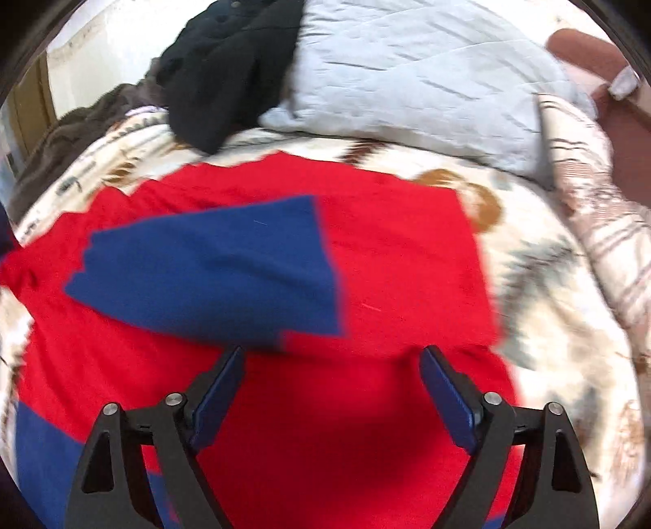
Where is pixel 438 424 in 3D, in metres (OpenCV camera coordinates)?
(0.056, 0.076, 0.106)

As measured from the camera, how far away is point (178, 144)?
31.5cm

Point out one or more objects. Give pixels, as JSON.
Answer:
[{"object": "grey quilted pillow", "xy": [407, 65]}, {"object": "striped cream cloth", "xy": [601, 227]}, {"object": "black garment", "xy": [228, 68]}]

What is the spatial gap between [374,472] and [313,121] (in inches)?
13.96

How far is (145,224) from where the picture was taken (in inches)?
6.58

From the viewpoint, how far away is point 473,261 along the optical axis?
164 millimetres

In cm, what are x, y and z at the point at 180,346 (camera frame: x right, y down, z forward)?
(-8.7, 4.0, 12.3)

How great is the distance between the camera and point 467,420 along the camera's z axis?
0.204 ft

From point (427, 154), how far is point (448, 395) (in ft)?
1.051

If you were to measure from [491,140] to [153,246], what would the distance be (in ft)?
1.410

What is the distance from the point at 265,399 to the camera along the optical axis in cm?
11.3

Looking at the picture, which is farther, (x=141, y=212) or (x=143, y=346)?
(x=141, y=212)

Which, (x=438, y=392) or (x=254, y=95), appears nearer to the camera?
(x=438, y=392)

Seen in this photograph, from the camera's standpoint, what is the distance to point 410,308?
140 mm

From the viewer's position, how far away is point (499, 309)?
0.157 meters

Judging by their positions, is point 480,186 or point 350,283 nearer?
point 350,283

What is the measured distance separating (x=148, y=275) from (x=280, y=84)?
12.72 inches

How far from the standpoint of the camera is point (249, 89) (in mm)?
251
